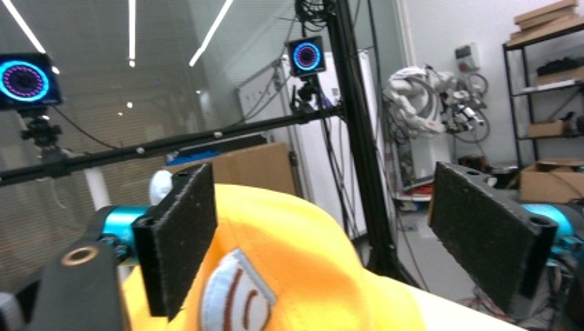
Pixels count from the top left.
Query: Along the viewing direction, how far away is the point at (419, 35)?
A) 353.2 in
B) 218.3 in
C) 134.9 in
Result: C)
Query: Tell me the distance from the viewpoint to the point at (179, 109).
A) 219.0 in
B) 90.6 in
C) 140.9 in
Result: B)
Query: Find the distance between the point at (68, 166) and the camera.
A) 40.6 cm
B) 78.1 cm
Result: B)
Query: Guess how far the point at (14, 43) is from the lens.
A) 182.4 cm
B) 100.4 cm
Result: A)
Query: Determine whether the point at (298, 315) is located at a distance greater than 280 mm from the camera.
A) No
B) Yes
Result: A)
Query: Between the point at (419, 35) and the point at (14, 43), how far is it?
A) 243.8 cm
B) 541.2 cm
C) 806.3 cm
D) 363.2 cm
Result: D)
